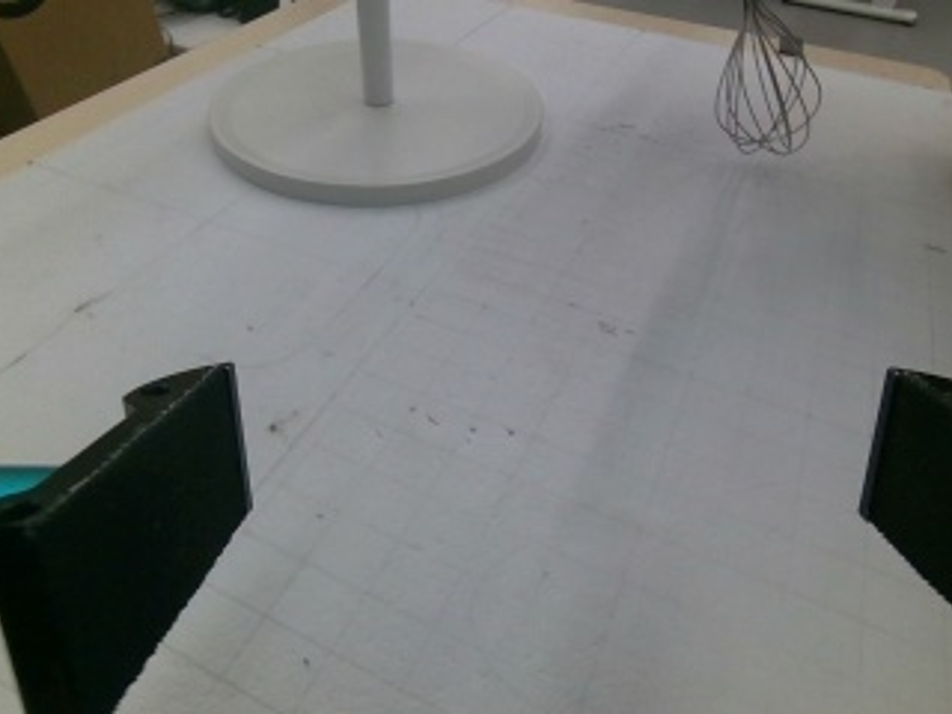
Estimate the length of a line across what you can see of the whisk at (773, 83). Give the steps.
True size ≈ 7.4 cm
Edge pixels: (727, 69), (818, 97)
Size in the image = √((818 − 727)² + (97 − 69)²) = 95 px
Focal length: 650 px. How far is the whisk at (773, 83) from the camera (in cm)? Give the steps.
Distance = focal length × true size ÷ size in the image = 650 × 7.4 ÷ 95 = 50.6 cm
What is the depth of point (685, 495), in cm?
23.2
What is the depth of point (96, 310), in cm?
28.2
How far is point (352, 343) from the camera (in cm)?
27.8
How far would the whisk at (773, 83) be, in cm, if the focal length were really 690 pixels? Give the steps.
Distance = focal length × true size ÷ size in the image = 690 × 7.4 ÷ 95 = 53.7 cm
